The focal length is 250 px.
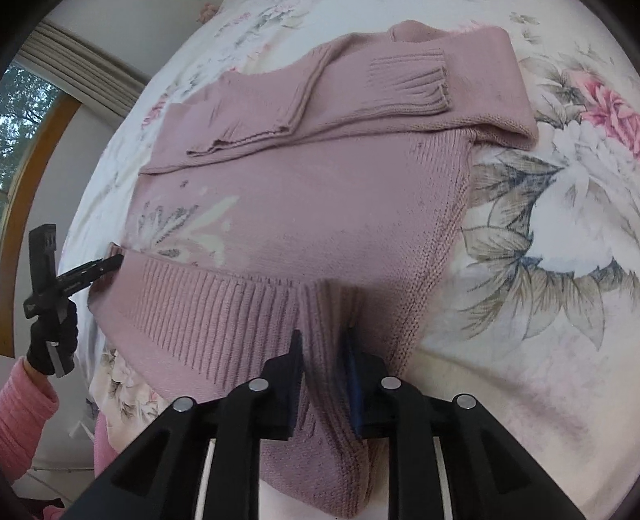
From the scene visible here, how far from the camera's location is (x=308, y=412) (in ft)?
0.334

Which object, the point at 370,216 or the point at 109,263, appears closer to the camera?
the point at 370,216

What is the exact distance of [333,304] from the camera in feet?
0.374

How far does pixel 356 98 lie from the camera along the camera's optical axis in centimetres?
17.3

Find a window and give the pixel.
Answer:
[20,130]

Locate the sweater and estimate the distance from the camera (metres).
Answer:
(321,190), 0.159 metres

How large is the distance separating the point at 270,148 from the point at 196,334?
0.167 meters

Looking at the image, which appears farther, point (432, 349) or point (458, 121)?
point (458, 121)

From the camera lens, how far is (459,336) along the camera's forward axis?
0.095m

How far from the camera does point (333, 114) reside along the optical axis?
0.585ft

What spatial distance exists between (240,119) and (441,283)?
24.5 centimetres

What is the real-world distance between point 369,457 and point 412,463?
0.069m

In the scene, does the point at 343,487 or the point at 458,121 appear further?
the point at 458,121

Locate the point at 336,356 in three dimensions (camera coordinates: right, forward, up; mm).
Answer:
(8, 106, -43)

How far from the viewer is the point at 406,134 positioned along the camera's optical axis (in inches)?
5.67

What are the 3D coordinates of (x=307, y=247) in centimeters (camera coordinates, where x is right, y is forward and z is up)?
(-0.7, 14.9, 0.8)

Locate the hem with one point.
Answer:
[208,304]

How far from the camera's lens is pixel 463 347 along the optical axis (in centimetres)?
9.3

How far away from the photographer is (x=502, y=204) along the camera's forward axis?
0.104 m

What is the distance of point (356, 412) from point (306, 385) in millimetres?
41
